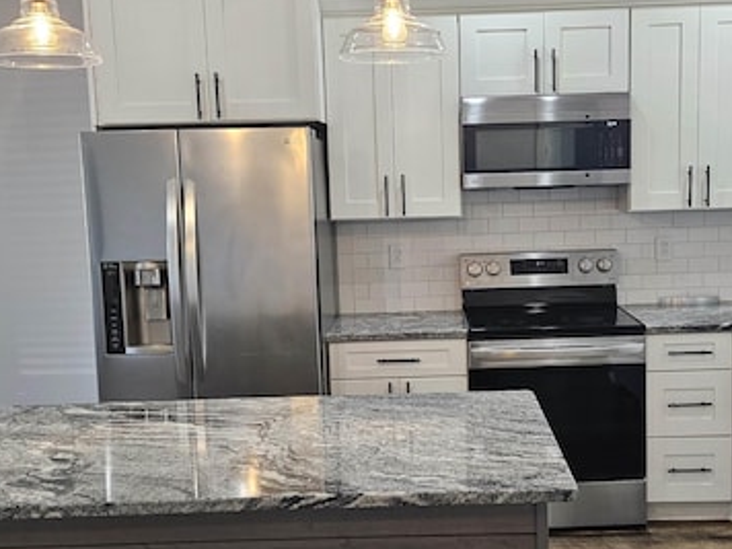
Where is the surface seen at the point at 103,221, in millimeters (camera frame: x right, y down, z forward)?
(-1060, -215, 3580)

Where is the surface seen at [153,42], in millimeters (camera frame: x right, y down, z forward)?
(-906, -994, 3776)

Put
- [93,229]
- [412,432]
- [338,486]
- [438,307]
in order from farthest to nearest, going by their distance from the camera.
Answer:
[438,307] → [93,229] → [412,432] → [338,486]

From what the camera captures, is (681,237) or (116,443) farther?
(681,237)

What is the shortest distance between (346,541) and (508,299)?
2.46 m

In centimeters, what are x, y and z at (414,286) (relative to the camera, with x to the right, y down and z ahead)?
(24, 6, 428)

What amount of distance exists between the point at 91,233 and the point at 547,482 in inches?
96.6

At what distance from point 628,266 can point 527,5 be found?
1.35 metres

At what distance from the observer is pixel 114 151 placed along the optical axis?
3.55 m

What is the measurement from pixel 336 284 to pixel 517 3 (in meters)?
1.56

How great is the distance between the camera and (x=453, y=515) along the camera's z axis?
1830 millimetres

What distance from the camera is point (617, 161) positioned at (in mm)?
3791

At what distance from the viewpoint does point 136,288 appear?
3639 millimetres

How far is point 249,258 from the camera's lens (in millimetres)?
3554

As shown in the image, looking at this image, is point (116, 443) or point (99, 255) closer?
point (116, 443)

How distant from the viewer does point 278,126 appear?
3803 mm

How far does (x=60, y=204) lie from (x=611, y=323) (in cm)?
274

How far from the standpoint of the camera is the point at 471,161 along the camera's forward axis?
151 inches

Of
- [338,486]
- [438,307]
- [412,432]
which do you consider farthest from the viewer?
[438,307]

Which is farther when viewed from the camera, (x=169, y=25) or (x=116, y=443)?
(x=169, y=25)

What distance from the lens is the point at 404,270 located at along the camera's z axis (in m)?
4.27

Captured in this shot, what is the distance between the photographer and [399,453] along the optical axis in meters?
1.95

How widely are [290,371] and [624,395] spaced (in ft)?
4.68
